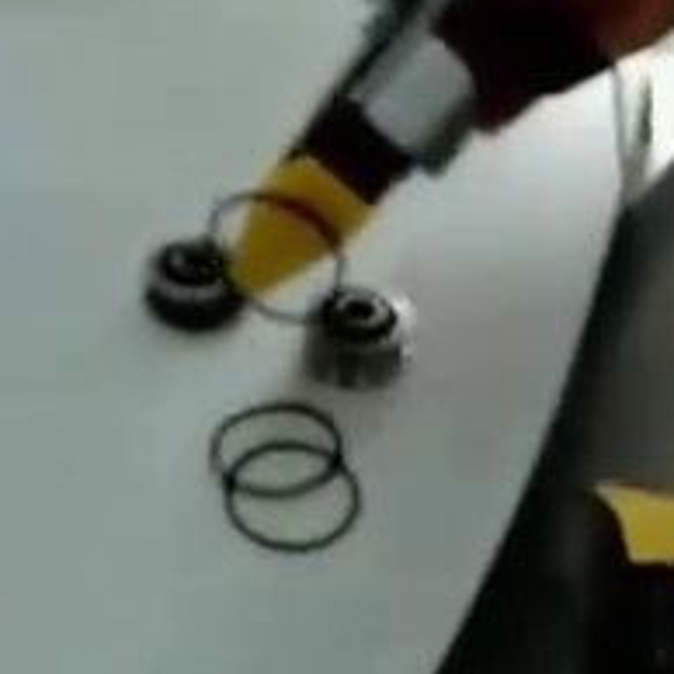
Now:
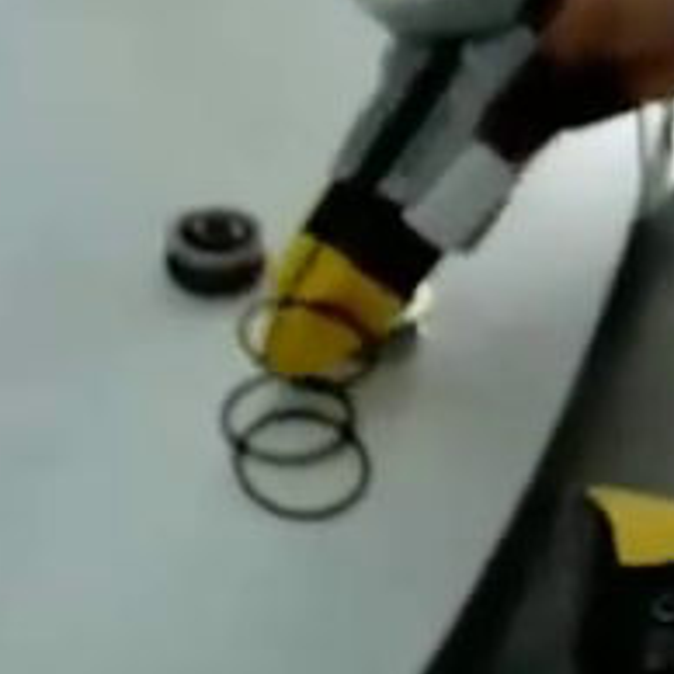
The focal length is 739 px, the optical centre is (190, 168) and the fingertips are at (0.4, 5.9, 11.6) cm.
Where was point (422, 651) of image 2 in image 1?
[421, 672]
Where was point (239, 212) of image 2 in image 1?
[217, 247]
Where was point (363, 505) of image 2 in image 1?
[355, 532]
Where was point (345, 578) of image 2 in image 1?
[341, 605]
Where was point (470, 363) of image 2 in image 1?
[458, 371]
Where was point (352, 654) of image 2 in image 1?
out of view
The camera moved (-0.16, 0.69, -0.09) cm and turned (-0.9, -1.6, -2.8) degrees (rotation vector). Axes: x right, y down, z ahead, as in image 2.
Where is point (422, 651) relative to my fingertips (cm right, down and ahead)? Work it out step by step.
In image 1: (421, 672)
Lens distortion: too large to triangulate
Depth by eye ≈ 16.1 cm
Right of the camera ≈ 6.2 cm
Down from the camera ≈ 13.0 cm
From the fingertips = (right, down, depth) - fingertips = (6.2, 13.0, 16.1) - (0.4, 5.9, 11.6) = (5.8, 7.1, 4.5) cm
If I closed now, would that point be between the fingertips? no
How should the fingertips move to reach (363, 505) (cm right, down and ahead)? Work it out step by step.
In image 1: (355, 532)
Lens distortion: too large to triangulate
Depth by eye ≈ 20.7 cm
Right of the camera ≈ 5.3 cm
Down from the camera ≈ 10.4 cm
From the fingertips = (right, down, depth) - fingertips = (5.3, 10.4, 20.7) - (0.4, 5.9, 11.6) = (4.9, 4.5, 9.1) cm
If I closed now, would that point be between the fingertips? no
